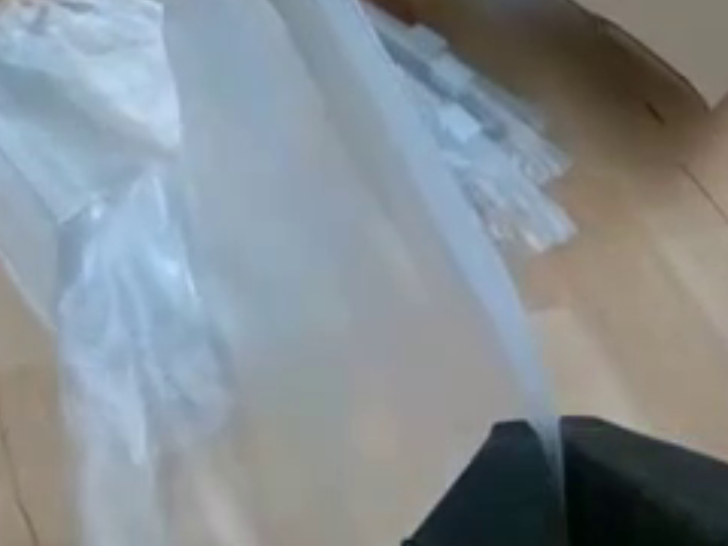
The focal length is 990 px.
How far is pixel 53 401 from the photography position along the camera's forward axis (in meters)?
0.244

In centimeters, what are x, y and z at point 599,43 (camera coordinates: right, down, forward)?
(9.5, -9.2, 39.0)

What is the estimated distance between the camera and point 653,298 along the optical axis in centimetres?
29.9

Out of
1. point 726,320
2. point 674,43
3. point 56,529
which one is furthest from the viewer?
point 674,43

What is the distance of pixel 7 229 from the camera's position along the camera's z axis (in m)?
0.277

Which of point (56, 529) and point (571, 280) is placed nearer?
point (56, 529)

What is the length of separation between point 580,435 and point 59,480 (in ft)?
0.539

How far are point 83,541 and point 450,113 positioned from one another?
186 mm

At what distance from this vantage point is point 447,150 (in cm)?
32.7

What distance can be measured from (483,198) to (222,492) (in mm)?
132

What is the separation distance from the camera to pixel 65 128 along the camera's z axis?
1.004 feet

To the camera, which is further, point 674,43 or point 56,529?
point 674,43

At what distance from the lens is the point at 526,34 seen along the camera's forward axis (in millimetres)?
386

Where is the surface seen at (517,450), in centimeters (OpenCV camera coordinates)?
(1.5, 1.7, 9.3)

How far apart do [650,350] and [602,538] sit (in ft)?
0.700

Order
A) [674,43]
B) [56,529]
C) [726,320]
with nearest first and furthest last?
[56,529], [726,320], [674,43]

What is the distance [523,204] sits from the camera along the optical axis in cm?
31.5

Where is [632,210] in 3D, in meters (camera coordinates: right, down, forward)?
(0.091, -0.021, 0.325)

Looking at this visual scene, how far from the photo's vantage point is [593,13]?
1.053 feet

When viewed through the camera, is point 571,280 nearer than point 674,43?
Yes

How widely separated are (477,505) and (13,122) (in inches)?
10.22

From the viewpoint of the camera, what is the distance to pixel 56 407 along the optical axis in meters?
0.243
